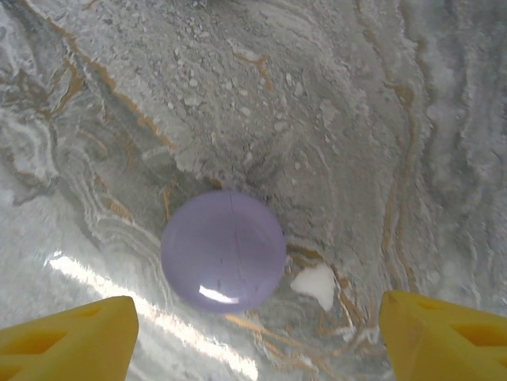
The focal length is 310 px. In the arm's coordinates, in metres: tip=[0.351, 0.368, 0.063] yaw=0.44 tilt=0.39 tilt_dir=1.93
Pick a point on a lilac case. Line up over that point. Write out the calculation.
Lilac case: pixel (223, 250)
Where the gripper would land: (255, 281)
Gap right in the image ≈ -0.012 m
Gap up in the image ≈ 0.012 m
Image right, in the arm's axes = (cos(yaw), sin(yaw)) = (cos(0.44), sin(0.44)) = (0.905, 0.426)
Image up, in the arm's axes = (-sin(yaw), cos(yaw)) = (-0.426, 0.905)
Move = gap right × image right + gap up × image up = -0.012 × (0.905, 0.426) + 0.012 × (-0.426, 0.905) = (-0.016, 0.006) m
Goal = tip + move = (0.351, 0.368) + (-0.016, 0.006) = (0.335, 0.374) m
Distance to move = √((-0.016)² + 0.006²) = 0.017 m
Lined up to begin with (within 0.02 m)? 0.017 < 0.02, so yes
